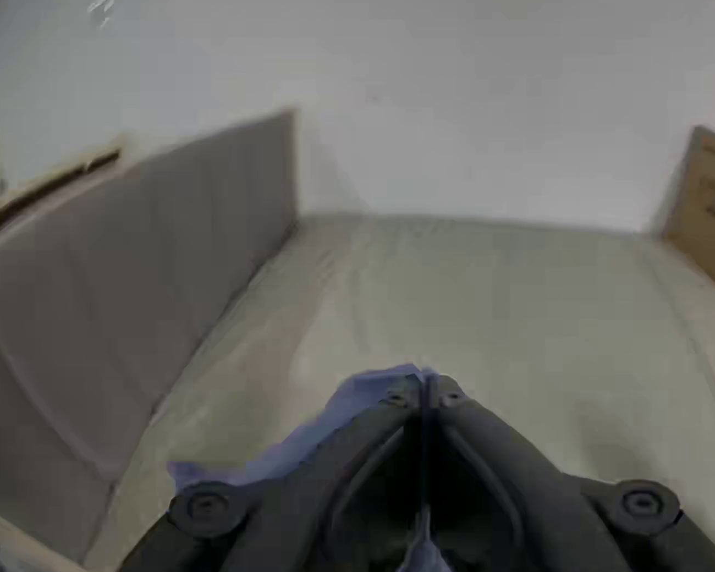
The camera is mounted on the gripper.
The spot at pixel (285, 171) is at a depth of 95.1 cm.
The front-to-back separation from the spot at pixel (313, 106) back to the spot at pixel (348, 217) is 17.8 cm.
The distance between the lens and the spot at pixel (253, 325) is 65.4 cm.
Of the two, the spot at pixel (674, 362) and the spot at pixel (527, 24), the farther is the spot at pixel (527, 24).
The spot at pixel (619, 134) lies at a distance from the spot at pixel (313, 106) of about 107.2 cm.
The range from the camera to the spot at pixel (619, 134) is 72.4 cm.
distance from the spot at pixel (348, 217) to the spot at pixel (253, 325) is roughly 58.1 cm
